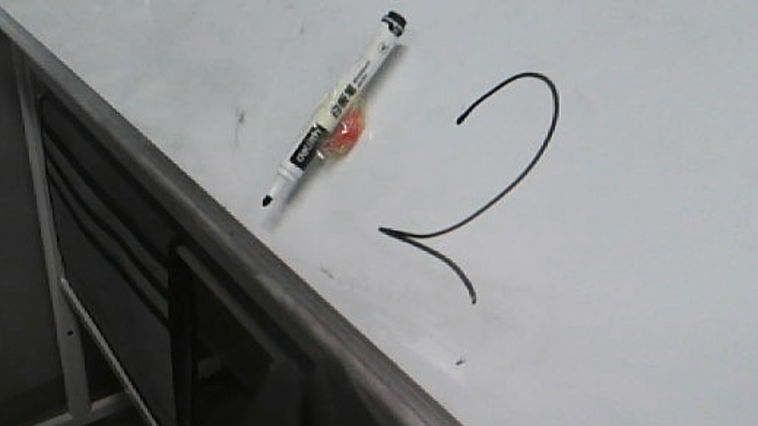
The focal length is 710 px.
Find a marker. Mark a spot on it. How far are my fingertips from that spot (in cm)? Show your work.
Where the fingertips would meet: at (316, 412), depth: about 11.7 cm
Marker: at (330, 110), depth: about 41.5 cm
Forward = object depth - fingertip depth = 41.5 - 11.7 = 29.8 cm
Right of the fingertips: about 1.0 cm
Down from the fingertips: about -9.5 cm
Straight-line distance = sqrt(forward^2 + right^2 + down^2) = sqrt(29.8^2 + 1.0^2 + (-9.5)^2) = 31.3 cm
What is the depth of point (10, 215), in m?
1.14
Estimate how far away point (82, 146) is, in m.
0.80
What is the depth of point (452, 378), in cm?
33.1
